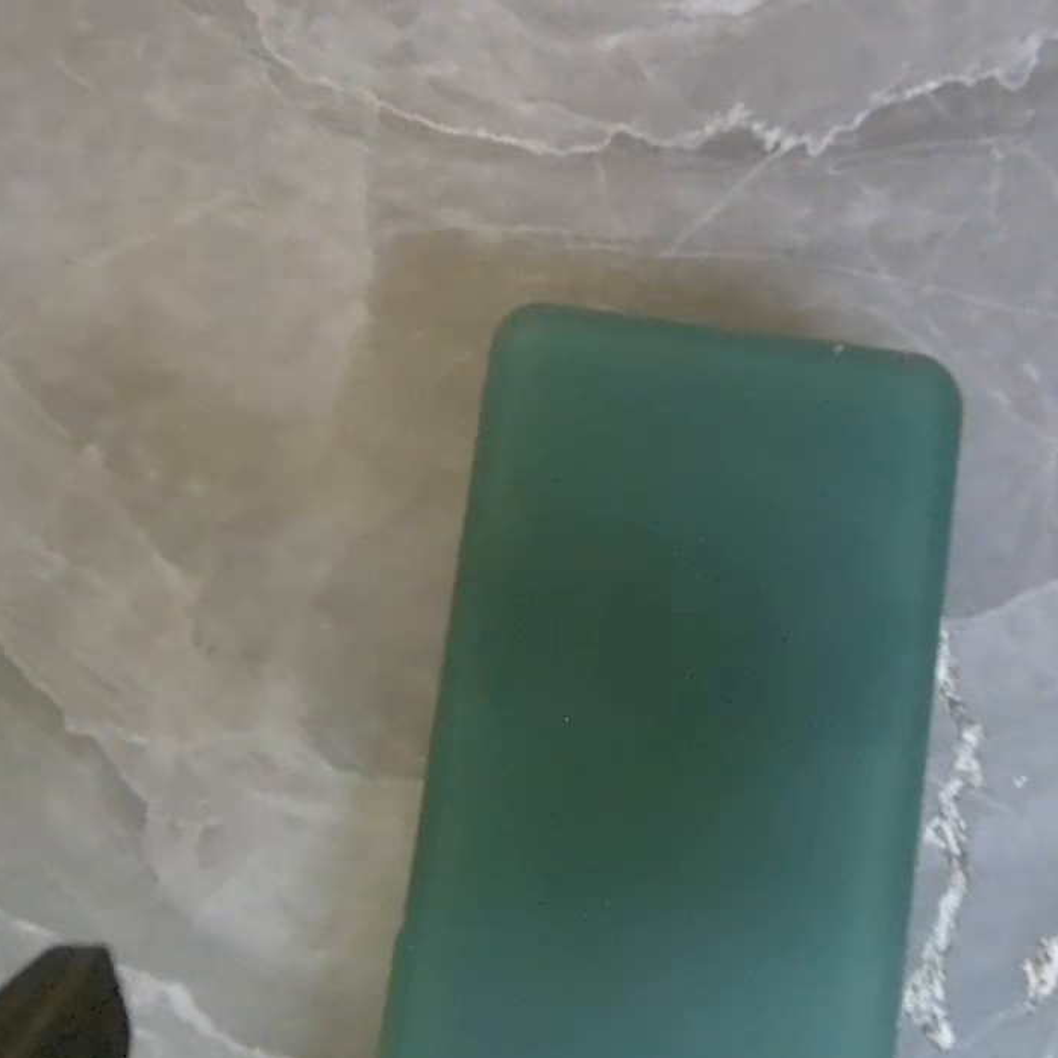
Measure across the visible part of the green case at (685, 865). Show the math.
Physical size: about 6.8 cm
Edge pixels: (419, 834), (911, 892)
Size in the image = sqrt((911 - 419)^2 + (892 - 834)^2) = 495 px
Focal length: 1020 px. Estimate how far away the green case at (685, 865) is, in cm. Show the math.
Depth = focal length * physical size / size in the image = 1020 * 6.8 / 495 = 14.0 cm
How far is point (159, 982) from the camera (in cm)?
16.6
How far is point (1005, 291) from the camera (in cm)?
16.9
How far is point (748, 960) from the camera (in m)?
0.137
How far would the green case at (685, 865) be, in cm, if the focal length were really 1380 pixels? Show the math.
Depth = focal length * physical size / size in the image = 1380 * 6.8 / 495 = 19.0 cm
